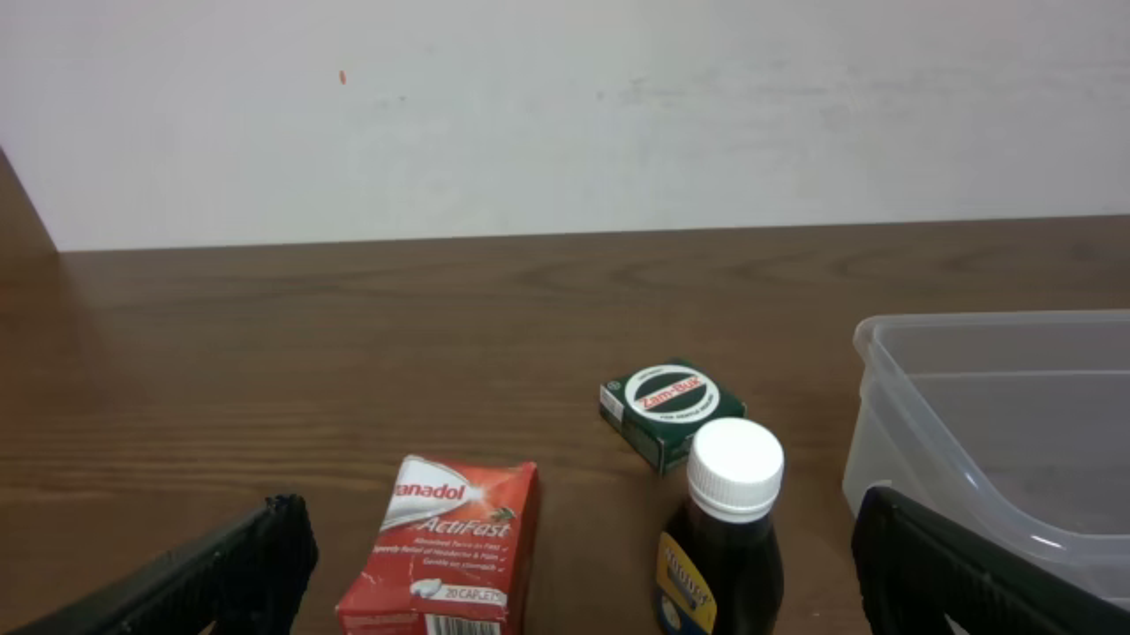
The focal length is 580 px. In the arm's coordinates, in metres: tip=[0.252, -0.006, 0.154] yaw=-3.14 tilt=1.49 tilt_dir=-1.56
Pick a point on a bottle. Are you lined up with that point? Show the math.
Bottle: pixel (719, 575)
Where the gripper would land if lowered straight down: below the image
Gap right in the image ≈ 0.051 m
Gap up in the image ≈ 0.060 m
Image right, in the arm's axes = (cos(yaw), sin(yaw)) = (cos(-3.14), sin(-3.14)) = (-1.000, -0.002)
Image up, in the arm's axes = (-sin(yaw), cos(yaw)) = (0.002, -1.000)
Move = gap right × image right + gap up × image up = 0.051 × (-1.000, -0.002) + 0.060 × (0.002, -1.000) = (-0.051, -0.060) m
Goal = tip + move = (0.252, -0.006) + (-0.051, -0.060) = (0.201, -0.066) m
Distance to move = √((-0.051)² + (-0.060)²) = 0.079 m
Lined up (within 0.02 m)? 0.079 ≥ 0.02, so no
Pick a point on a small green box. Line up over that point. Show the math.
Small green box: pixel (664, 399)
Where the gripper would land if lowered straight down: below the image
Gap right in the image ≈ 0.054 m
Gap up in the image ≈ 0.206 m
Image right, in the arm's axes = (cos(yaw), sin(yaw)) = (cos(-3.14), sin(-3.14)) = (-1.000, -0.002)
Image up, in the arm's axes = (-sin(yaw), cos(yaw)) = (0.002, -1.000)
Move = gap right × image right + gap up × image up = 0.054 × (-1.000, -0.002) + 0.206 × (0.002, -1.000) = (-0.054, -0.206) m
Goal = tip + move = (0.252, -0.006) + (-0.054, -0.206) = (0.198, -0.212) m
Distance to move = √((-0.054)² + (-0.206)²) = 0.213 m
Already lined up (within 0.02 m)? 0.213 ≥ 0.02, so no
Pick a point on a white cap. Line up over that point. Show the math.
White cap: pixel (735, 466)
Where the gripper would land if lowered straight down: below the image
Gap right in the image ≈ 0.052 m
Gap up in the image ≈ 0.068 m
Image right, in the arm's axes = (cos(yaw), sin(yaw)) = (cos(-3.14), sin(-3.14)) = (-1.000, -0.002)
Image up, in the arm's axes = (-sin(yaw), cos(yaw)) = (0.002, -1.000)
Move = gap right × image right + gap up × image up = 0.052 × (-1.000, -0.002) + 0.068 × (0.002, -1.000) = (-0.052, -0.068) m
Goal = tip + move = (0.252, -0.006) + (-0.052, -0.068) = (0.200, -0.074) m
Distance to move = √((-0.052)² + (-0.068)²) = 0.086 m
Already lined up (within 0.02 m)? 0.086 ≥ 0.02, so no
